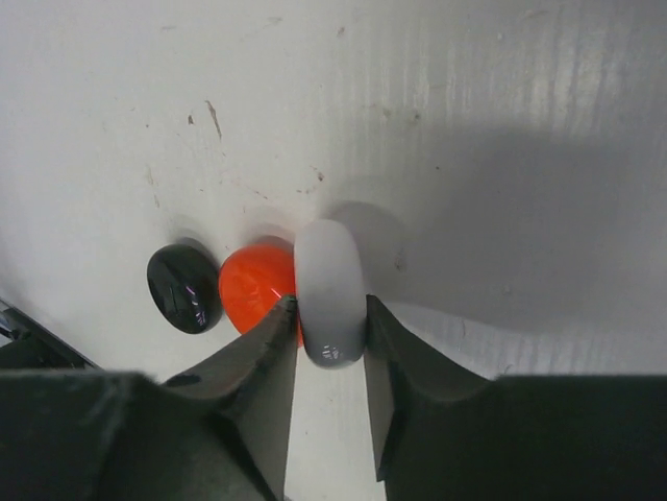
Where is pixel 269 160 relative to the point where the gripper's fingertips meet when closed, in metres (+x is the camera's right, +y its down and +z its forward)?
(-0.024, -0.054, 0.010)

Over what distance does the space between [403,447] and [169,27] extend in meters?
0.176

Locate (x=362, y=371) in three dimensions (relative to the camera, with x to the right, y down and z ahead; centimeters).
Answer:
(1.2, 5.0, 17.4)

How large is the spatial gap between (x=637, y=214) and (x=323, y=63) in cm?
9.8

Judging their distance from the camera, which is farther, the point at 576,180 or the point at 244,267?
the point at 244,267

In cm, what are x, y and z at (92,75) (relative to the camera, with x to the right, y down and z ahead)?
(-12.7, -9.3, 21.0)

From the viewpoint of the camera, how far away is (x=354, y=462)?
0.202 meters

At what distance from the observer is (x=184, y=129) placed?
0.598 ft

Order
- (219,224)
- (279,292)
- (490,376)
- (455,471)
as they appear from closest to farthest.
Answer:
1. (455,471)
2. (490,376)
3. (279,292)
4. (219,224)

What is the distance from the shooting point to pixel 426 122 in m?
0.117

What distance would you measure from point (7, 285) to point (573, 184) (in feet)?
1.984

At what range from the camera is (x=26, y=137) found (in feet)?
0.948

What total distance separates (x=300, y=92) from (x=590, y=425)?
0.132 m

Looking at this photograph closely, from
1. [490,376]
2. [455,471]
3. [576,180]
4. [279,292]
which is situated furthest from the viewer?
[279,292]

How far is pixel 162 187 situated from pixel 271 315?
127 mm

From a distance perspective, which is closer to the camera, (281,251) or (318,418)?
(281,251)

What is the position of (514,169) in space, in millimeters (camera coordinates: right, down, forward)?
(48, -22, 108)

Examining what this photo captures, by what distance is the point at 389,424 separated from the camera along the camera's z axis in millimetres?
84

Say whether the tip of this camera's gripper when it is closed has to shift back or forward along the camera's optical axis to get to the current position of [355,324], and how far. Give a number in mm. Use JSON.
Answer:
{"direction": "back", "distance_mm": 28}

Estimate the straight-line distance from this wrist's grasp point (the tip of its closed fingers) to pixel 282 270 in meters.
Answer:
0.024

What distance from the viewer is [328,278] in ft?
0.407

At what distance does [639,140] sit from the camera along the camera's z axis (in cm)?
9.1

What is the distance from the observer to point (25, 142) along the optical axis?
29.4 cm

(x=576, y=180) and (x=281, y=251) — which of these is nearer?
(x=576, y=180)

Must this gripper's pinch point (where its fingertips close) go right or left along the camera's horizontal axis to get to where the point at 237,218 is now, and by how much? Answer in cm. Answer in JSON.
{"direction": "left", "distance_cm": 4.3}

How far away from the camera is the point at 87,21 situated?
0.640 feet
